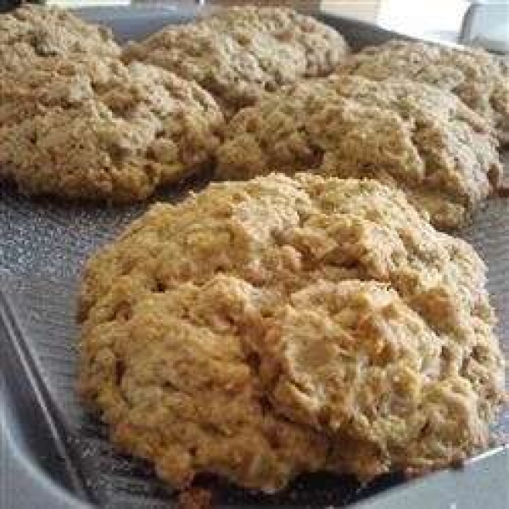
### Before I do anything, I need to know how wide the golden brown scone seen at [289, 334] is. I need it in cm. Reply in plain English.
Close to 9.0 centimetres.

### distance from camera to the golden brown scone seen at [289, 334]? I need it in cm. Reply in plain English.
That's 33.4 centimetres.

